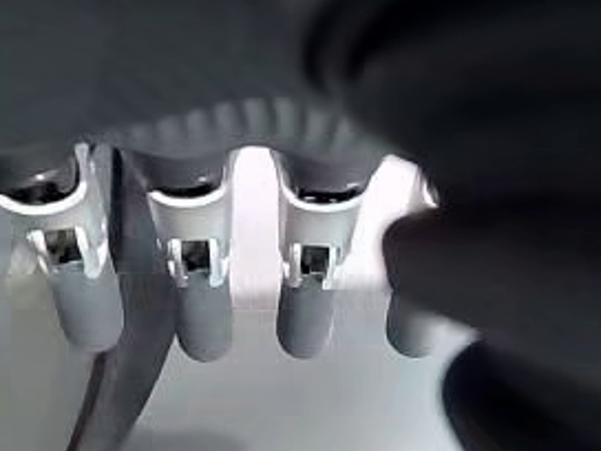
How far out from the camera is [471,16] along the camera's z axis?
6.4cm

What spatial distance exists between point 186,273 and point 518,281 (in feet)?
0.388

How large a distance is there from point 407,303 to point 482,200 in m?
0.028

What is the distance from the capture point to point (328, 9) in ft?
0.235

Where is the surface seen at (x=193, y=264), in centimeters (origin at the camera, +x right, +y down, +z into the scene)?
(-2.7, 1.0, 17.4)

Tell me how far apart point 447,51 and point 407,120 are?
0.034 ft

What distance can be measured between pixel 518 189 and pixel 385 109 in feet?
0.060

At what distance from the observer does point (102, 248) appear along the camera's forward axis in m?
0.148

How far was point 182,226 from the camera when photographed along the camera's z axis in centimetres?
16.3

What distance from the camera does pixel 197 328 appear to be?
0.191m

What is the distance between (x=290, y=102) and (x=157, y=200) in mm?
80

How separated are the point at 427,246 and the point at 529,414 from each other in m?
0.022

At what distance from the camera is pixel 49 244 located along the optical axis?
143mm

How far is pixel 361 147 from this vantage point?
10.5 cm

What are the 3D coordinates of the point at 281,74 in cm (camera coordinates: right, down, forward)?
(-0.2, -1.7, 8.1)

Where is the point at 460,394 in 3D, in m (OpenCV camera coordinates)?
(0.020, 0.022, 0.087)

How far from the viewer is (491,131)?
0.218 feet

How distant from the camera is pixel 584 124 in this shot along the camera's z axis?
2.40 inches
